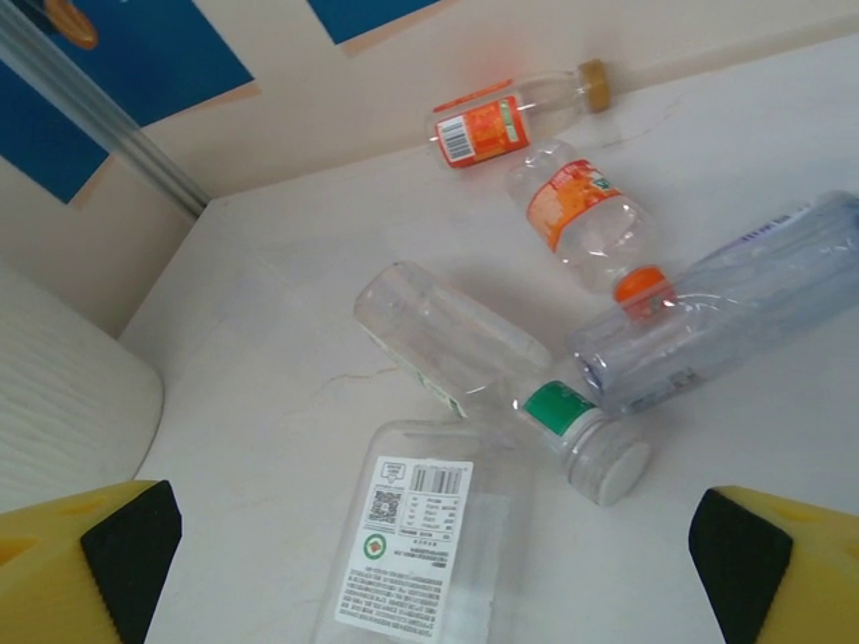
Scanning the gripper left-to-right across the camera view, does it line up with the orange-cap bottle seen at (x=584, y=222) after or before crossing where it is now?
After
Measuring horizontal pixel position from the image's left edge, is the white-label bottle seen at (x=423, y=552) farther from that edge than the blue bottle seen at (x=725, y=315)?
No
If the image gets a direction arrow showing which way the orange-cap bottle seen at (x=584, y=222) must move to reach the gripper, does it point right or left?
Left
If you spun the picture half a turn, which of the green-label bottle seen at (x=483, y=362) or the white-label bottle seen at (x=423, y=552) would sit lower in the frame?
The green-label bottle
Scanning the image column by column from left to right, which do you reach first, the orange-label bottle seen at (x=490, y=124) or the blue bottle seen at (x=725, y=315)?
The orange-label bottle
